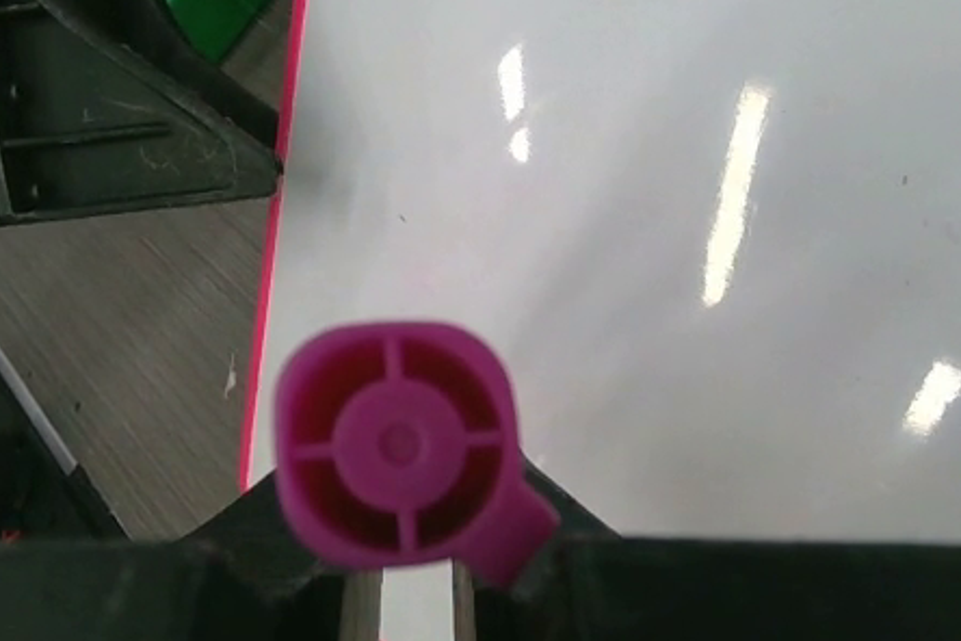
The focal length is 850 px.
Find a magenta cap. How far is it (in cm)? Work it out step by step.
Location: (399, 458)
Opposite edges: (278, 454), (520, 454)
Size in the image = 520 - 278 = 242 px
Physical size ≈ 1.8 cm
Depth = focal length × physical size / size in the image = 850 × 1.8 / 242 = 6.3 cm
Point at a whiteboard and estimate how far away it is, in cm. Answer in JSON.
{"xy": [745, 137], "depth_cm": 19.1}
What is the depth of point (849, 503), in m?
0.20
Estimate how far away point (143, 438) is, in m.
0.46
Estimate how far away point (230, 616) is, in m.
0.04
